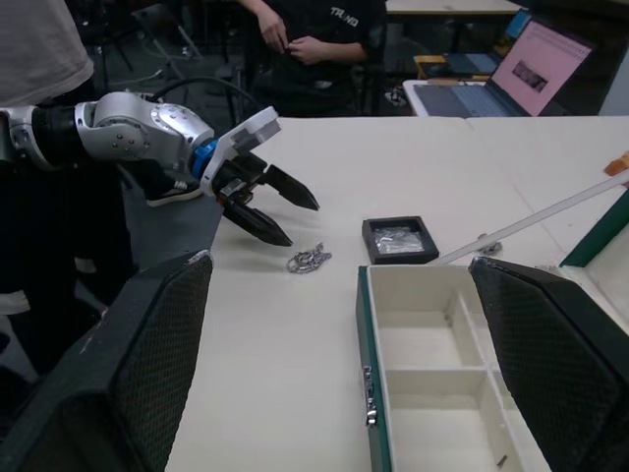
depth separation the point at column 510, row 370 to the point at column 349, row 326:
26 cm
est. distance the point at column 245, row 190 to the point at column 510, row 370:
34 cm
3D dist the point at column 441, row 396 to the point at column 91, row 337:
28 cm
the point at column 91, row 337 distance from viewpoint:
6 cm
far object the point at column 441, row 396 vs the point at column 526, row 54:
The point at column 526, row 54
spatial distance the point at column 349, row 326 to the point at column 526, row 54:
110 cm
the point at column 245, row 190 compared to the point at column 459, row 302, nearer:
The point at column 459, row 302
